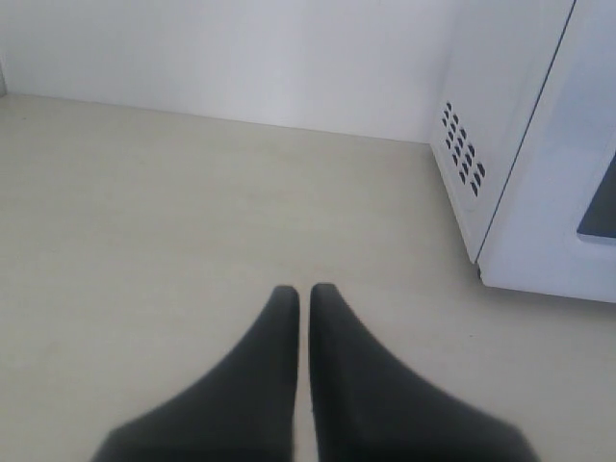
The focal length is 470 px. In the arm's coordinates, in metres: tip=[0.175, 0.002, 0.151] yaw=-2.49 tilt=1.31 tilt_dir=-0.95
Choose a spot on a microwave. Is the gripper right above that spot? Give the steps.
Microwave: pixel (486, 77)
Spot straight below the gripper: below the picture
Error right in the picture: about 0.178 m
Error up in the picture: about 0.371 m
Picture right, in the arm's axes = (cos(yaw), sin(yaw)) = (cos(-2.49), sin(-2.49)) = (-0.795, -0.606)
Picture up, in the arm's axes = (-sin(yaw), cos(yaw)) = (0.606, -0.795)
Move = error right * picture right + error up * picture up = 0.178 * (-0.795, -0.606) + 0.371 * (0.606, -0.795) = (0.083, -0.403) m
New position = tip + move = (0.175, 0.002) + (0.083, -0.403) = (0.258, -0.401) m
Length of the move = sqrt(0.083^2 + (-0.403)^2) = 0.411 m
Lined up (within 0.02 m)? 0.411 >= 0.02, so no
